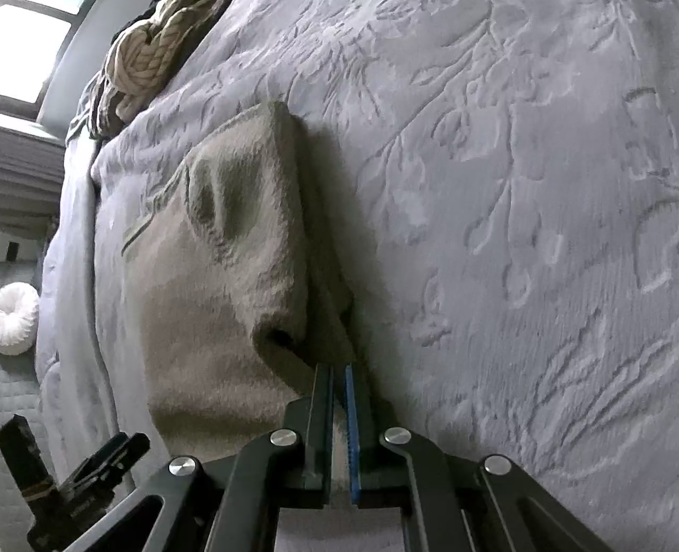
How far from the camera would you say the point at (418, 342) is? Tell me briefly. Maybe 14.0 centimetres.
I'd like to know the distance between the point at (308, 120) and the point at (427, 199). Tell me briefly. That's roughly 10.9 centimetres.
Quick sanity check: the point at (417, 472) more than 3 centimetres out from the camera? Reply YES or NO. YES
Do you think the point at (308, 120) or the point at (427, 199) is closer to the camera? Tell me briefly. the point at (427, 199)
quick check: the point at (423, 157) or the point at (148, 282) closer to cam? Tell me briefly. The point at (423, 157) is closest.
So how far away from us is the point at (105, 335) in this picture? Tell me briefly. I'd estimate 41.5 centimetres.
